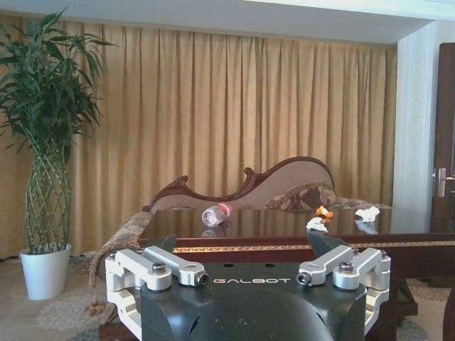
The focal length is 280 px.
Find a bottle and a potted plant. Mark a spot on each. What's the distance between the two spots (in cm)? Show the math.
Bottle: at (214, 216), depth ~ 92.3 cm
Potted plant: at (47, 99), depth ~ 198.9 cm
Gap across the image ~ 141.2 cm
Depth gap = 198.9 - 92.3 = 106.6 cm
Straight-line distance = sqrt(gap across the image**2 + depth gap**2) = sqrt(141.2**2 + 106.6**2) = 176.9 cm
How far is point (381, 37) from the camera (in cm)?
280.0
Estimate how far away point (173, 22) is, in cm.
262.0
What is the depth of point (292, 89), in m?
3.079
